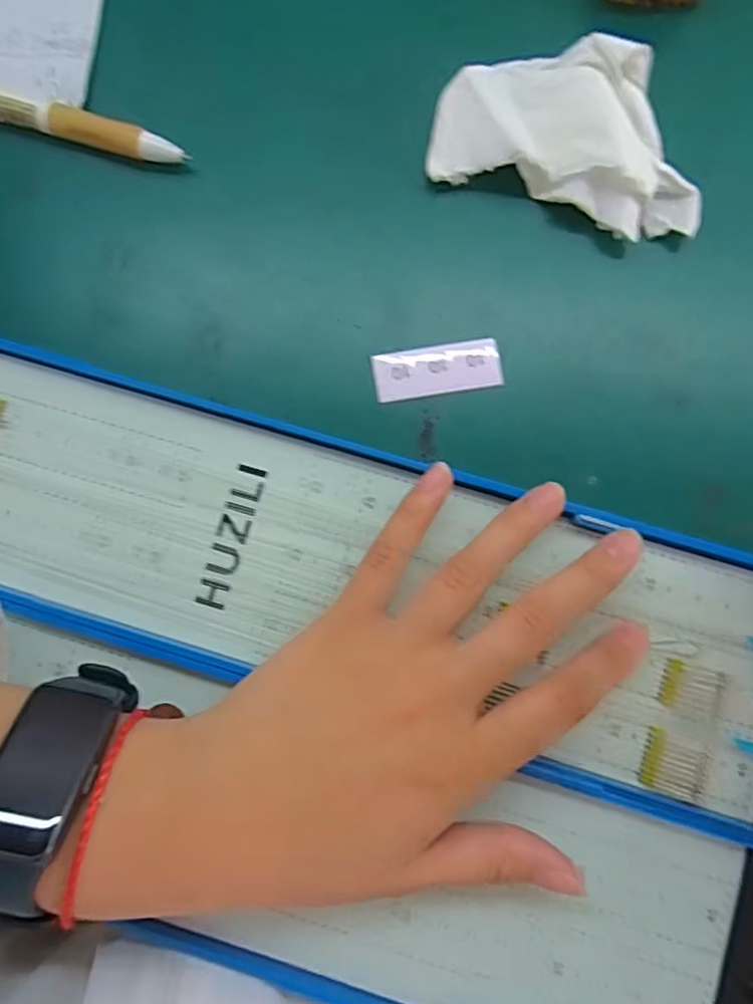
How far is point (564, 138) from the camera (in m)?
0.23
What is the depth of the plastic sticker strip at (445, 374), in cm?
23.9
